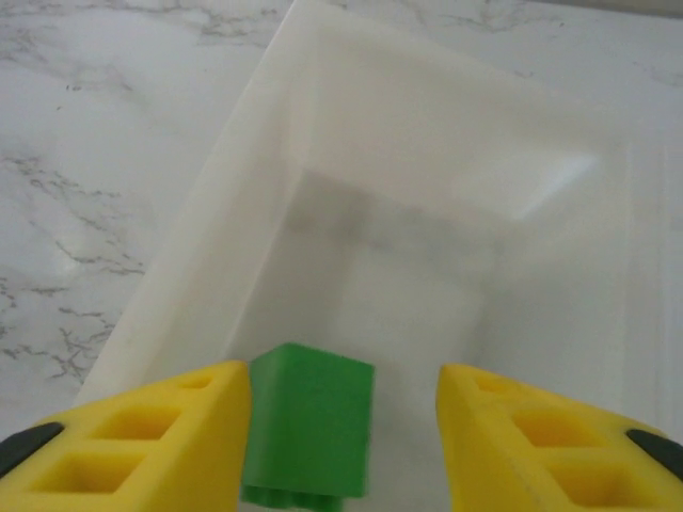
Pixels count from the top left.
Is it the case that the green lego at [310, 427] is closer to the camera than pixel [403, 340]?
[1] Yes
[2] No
1

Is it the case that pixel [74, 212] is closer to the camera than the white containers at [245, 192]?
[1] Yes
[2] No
2

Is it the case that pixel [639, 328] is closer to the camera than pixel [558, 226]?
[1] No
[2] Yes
2

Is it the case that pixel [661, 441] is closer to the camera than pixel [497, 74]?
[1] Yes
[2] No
1

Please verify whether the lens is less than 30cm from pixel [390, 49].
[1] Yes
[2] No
1

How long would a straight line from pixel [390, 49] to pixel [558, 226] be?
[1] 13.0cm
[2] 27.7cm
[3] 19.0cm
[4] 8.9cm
4

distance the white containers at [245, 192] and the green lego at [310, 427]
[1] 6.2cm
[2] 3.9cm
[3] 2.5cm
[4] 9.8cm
1

